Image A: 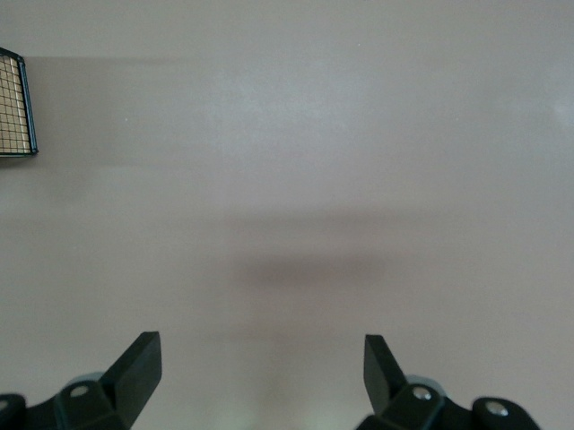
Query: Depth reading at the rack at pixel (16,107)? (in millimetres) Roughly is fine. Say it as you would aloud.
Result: Five hundred forty-nine millimetres
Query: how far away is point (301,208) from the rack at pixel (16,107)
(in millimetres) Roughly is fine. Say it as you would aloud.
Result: Four hundred eighty-six millimetres
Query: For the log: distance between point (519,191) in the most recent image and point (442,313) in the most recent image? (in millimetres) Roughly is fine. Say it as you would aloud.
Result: Two hundred forty-eight millimetres
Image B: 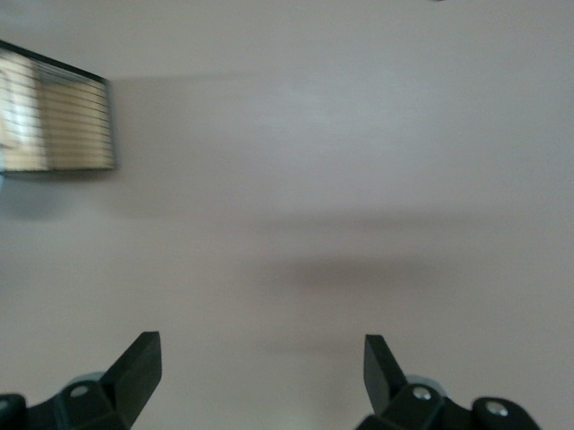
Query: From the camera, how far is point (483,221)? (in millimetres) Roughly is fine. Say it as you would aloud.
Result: Five hundred forty-six millimetres
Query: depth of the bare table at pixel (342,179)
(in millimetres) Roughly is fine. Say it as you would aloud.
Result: Five hundred sixty-nine millimetres
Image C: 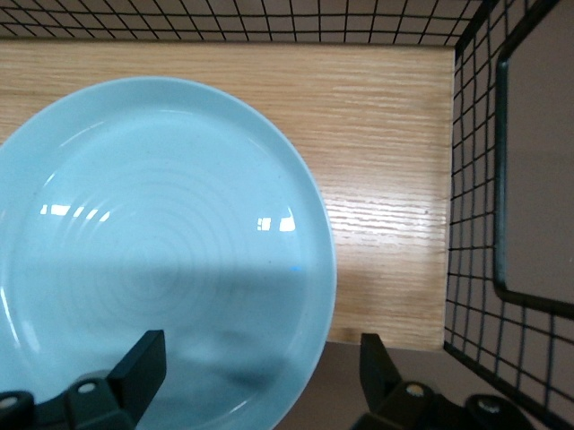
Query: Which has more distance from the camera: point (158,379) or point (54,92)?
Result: Point (54,92)
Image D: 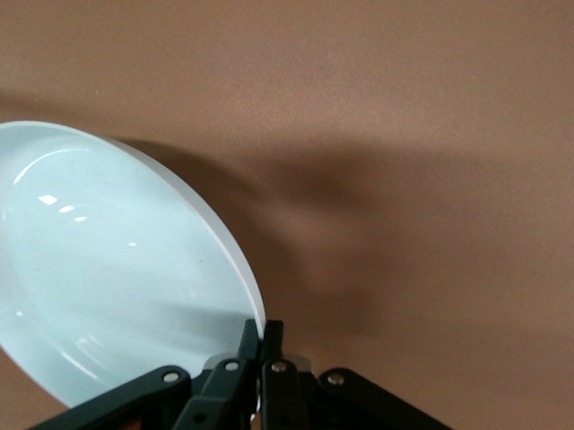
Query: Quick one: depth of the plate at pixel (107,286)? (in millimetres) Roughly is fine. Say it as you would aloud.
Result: One hundred eighty-eight millimetres
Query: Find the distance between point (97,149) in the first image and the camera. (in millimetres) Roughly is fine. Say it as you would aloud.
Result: Five hundred eighty millimetres
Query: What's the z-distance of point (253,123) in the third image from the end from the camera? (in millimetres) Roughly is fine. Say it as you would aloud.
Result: Five hundred seventy-six millimetres
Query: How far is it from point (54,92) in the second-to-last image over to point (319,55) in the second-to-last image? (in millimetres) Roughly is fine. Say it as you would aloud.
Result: One hundred fifty-one millimetres
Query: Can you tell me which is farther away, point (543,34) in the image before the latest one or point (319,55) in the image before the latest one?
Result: Point (543,34) in the image before the latest one
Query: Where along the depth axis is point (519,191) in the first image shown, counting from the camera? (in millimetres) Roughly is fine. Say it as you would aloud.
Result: Five hundred eighty-two millimetres
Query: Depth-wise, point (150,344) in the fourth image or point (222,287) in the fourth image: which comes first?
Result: Point (222,287) in the fourth image
